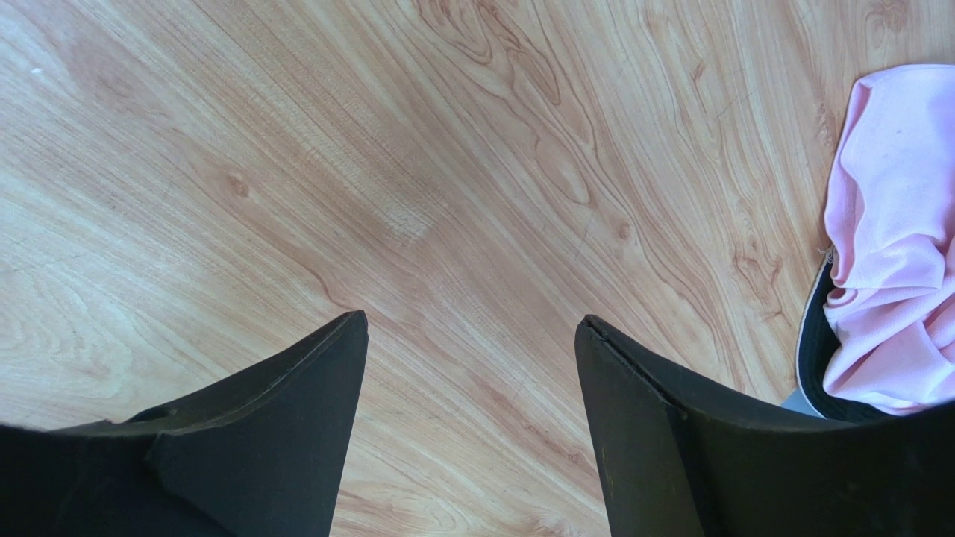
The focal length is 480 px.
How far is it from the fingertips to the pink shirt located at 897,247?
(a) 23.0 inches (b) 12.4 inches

(b) 12.4 inches

